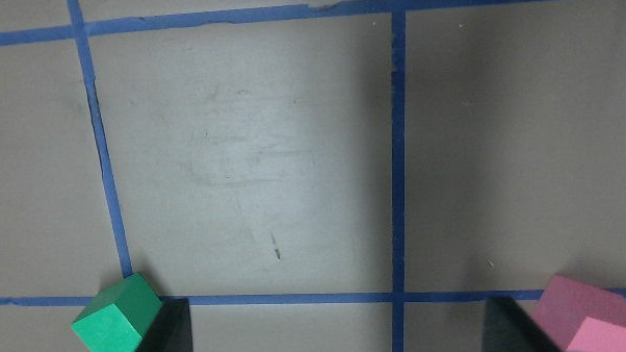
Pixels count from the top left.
By my estimate, the green cube at (111, 325) is 39.2 centimetres from the camera.
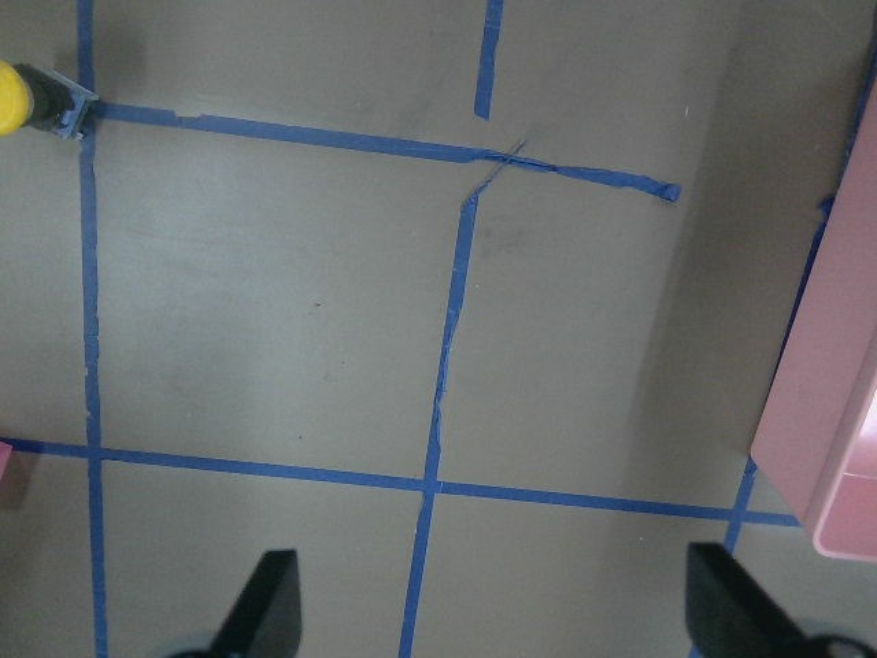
By my estimate, the yellow cap at (14, 88) is 31.8 centimetres from the camera.
